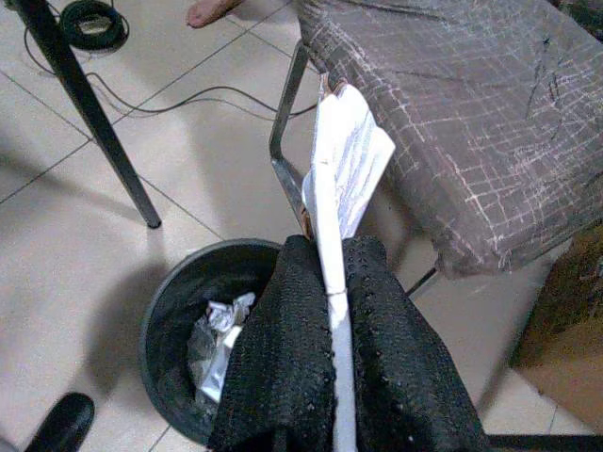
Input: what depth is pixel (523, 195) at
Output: About 38.2 centimetres.
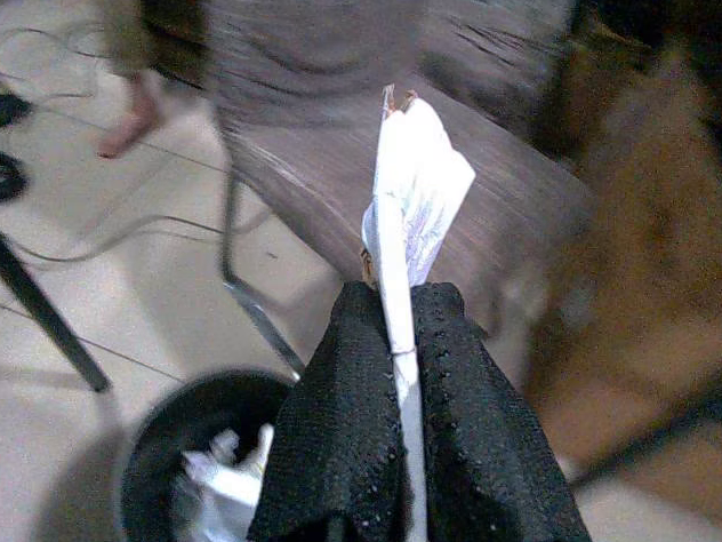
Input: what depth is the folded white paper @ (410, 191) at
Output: About 9.9 centimetres.
